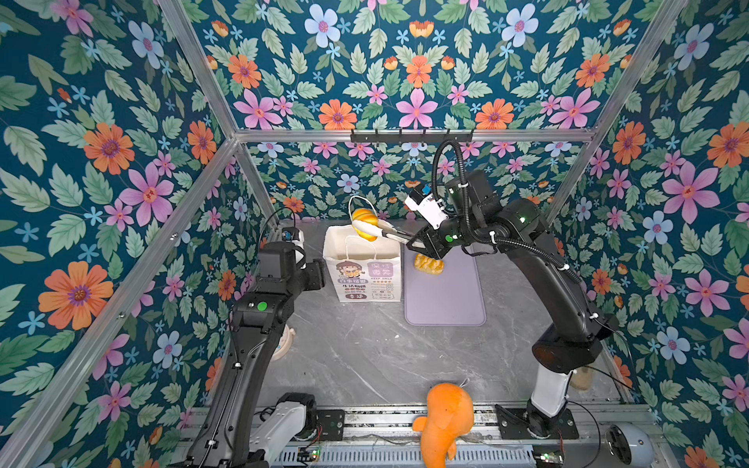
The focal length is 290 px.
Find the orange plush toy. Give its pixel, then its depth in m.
(450, 408), 0.699 m
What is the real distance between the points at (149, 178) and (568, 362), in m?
0.94
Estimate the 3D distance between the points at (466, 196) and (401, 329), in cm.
57.7
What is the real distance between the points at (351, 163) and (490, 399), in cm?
88.9
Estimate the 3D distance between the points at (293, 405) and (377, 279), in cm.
38.3
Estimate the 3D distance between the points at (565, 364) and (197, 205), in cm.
91.5
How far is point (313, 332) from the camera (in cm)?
93.0
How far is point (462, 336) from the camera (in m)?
0.91
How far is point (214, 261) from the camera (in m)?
0.90
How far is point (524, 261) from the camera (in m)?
0.46
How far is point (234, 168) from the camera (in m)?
1.00
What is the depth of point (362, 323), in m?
0.95
